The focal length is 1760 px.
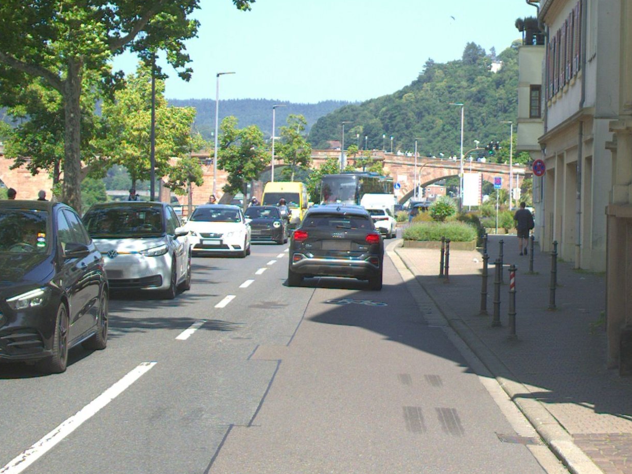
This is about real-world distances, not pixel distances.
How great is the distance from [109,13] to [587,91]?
545 inches

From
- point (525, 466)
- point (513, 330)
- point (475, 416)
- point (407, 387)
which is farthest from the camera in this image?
point (513, 330)

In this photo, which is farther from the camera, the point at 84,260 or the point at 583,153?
the point at 583,153

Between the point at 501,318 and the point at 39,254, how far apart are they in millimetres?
9203

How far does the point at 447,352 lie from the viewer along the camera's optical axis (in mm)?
19567

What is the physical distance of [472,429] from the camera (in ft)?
42.7

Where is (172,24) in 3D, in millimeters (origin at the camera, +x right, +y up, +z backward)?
(-3821, 5611, -47072)

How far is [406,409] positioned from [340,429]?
1.56 meters

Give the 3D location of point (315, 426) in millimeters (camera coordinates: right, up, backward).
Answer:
(-7, -1355, -12694)

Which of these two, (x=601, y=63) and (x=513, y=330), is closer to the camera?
(x=513, y=330)

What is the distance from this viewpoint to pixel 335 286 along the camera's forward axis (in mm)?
32732

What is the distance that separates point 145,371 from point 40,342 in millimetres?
1006

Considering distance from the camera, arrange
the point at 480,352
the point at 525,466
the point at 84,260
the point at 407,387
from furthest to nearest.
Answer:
the point at 480,352
the point at 84,260
the point at 407,387
the point at 525,466

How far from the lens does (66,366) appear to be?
52.1ft

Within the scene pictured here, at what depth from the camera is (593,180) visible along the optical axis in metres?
43.9

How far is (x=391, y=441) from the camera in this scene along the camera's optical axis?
11982 mm

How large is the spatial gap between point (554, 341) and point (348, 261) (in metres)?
11.5

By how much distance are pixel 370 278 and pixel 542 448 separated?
67.8 feet

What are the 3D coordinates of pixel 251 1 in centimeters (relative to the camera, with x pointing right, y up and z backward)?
(-164, 592, -4471)

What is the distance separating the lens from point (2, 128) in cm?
6956

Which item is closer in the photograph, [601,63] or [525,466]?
[525,466]

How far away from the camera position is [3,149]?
5866 centimetres

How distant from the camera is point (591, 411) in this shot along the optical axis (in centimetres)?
1377
